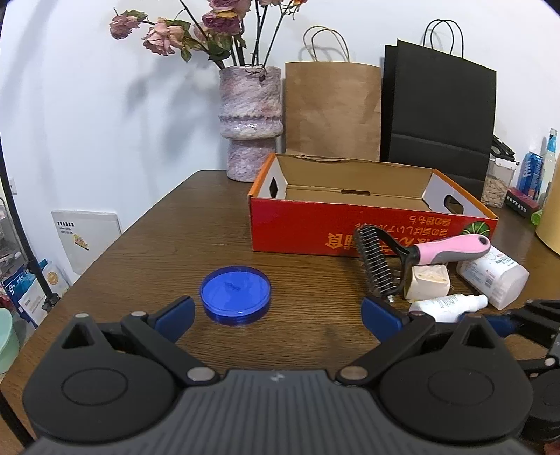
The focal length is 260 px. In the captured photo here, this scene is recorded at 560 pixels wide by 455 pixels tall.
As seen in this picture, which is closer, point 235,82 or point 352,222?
point 352,222

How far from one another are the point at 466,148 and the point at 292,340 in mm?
520

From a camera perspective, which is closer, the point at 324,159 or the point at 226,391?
the point at 226,391

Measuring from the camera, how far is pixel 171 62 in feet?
1.692

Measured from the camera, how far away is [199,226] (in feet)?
1.209

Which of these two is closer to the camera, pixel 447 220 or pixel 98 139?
pixel 447 220

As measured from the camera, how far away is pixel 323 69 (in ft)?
1.499

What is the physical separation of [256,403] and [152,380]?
0.087ft

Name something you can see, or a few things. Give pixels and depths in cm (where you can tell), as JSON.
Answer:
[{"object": "red box", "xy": [350, 228]}, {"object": "brush", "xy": [420, 256], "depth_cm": 22.6}, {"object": "white charger", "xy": [429, 282], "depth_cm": 21.7}]

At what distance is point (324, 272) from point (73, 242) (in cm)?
107.4

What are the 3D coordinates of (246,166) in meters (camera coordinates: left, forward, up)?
(0.066, 0.518, 0.136)

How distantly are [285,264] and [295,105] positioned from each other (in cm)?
37.3

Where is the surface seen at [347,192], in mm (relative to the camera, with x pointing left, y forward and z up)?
(-134, 492, 80)

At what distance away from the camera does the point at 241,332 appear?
21.0 cm

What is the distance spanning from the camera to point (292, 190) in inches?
19.36

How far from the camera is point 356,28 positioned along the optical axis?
433mm

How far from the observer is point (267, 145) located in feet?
1.681

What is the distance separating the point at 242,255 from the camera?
0.309 meters
